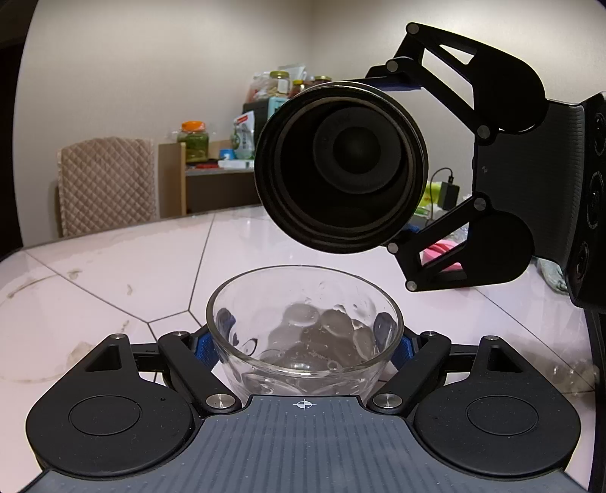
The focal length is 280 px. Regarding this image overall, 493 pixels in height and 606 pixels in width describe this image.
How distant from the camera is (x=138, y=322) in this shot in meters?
0.222

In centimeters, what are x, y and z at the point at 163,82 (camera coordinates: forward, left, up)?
(100.9, 64.3, 75.5)

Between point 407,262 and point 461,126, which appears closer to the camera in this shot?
point 407,262

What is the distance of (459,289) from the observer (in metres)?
0.332

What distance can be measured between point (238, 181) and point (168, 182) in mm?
390

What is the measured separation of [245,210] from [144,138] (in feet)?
2.294

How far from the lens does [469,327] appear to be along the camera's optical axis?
0.834ft

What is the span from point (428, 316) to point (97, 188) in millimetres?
1132

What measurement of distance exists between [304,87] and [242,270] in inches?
46.44

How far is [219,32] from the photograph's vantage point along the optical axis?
1069mm

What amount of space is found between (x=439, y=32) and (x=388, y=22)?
1.417 metres

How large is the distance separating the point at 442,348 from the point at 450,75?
126.9 cm

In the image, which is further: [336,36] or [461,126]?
[336,36]

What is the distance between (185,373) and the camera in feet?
0.241

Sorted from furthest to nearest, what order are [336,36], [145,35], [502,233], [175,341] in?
[336,36], [145,35], [502,233], [175,341]

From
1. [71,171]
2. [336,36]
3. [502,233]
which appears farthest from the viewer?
[336,36]

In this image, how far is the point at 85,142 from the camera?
777 millimetres

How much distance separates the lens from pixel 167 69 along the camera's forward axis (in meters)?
0.995

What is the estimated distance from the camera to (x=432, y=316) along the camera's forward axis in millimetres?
273

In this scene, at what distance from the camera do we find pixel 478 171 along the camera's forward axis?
116mm

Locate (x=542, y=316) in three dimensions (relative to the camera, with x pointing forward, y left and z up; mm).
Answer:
(265, -311, -89)

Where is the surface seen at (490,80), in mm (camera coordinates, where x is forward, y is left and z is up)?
(95, -88, 79)
